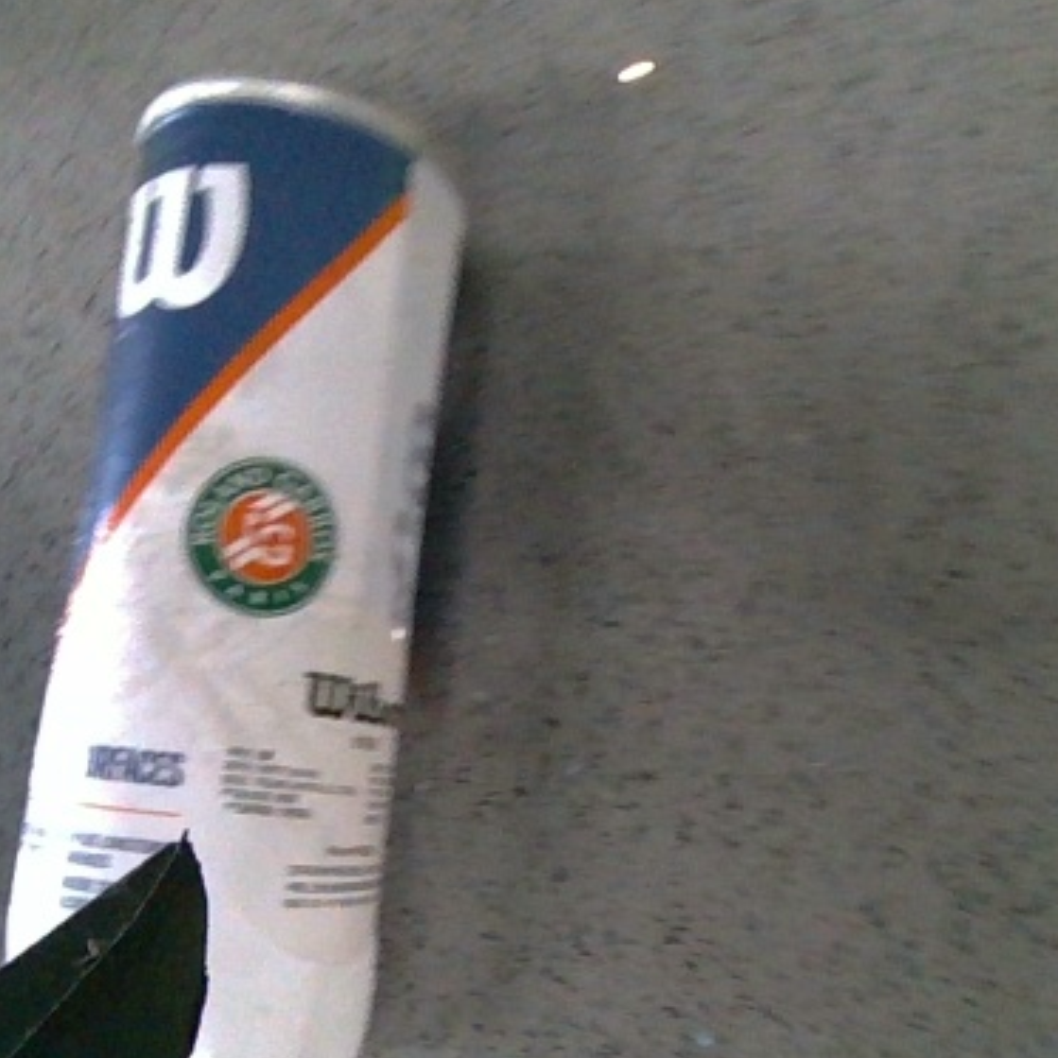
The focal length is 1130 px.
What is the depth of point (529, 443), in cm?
27.8
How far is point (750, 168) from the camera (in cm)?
27.5
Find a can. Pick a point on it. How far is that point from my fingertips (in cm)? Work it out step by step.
Where the fingertips would meet: at (651, 882), depth ~ 10.0 cm
Can: at (225, 693), depth ~ 21.2 cm
Ahead = object depth - fingertip depth = 21.2 - 10.0 = 11.2 cm
Right of the fingertips ~ -7.1 cm
Down from the fingertips ~ -1.0 cm
Total distance = sqrt(ahead**2 + right**2 + down**2) = sqrt(11.2**2 + (-7.1)**2 + (-1.0)**2) = 13.3 cm
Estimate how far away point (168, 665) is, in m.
0.211
